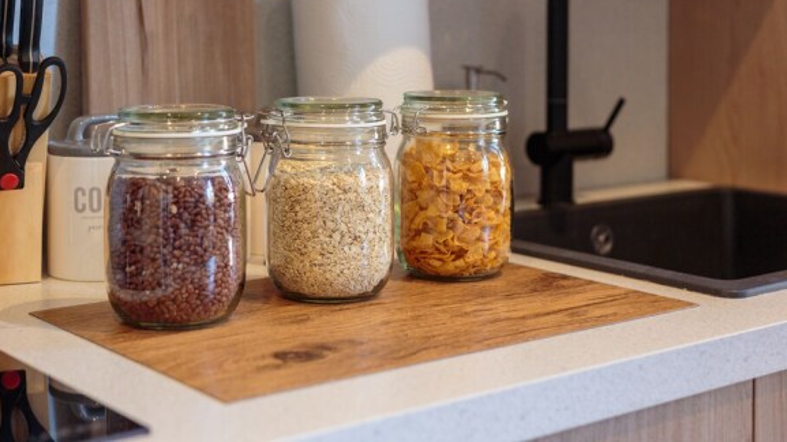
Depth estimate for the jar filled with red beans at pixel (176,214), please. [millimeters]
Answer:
1469 mm.
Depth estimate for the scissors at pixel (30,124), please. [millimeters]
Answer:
1625 mm.
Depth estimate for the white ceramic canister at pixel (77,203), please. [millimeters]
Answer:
1670 mm.
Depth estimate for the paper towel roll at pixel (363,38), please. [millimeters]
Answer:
1853 mm.
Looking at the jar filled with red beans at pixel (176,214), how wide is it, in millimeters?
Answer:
108 mm.
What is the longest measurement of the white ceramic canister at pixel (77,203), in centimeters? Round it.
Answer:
15 cm.
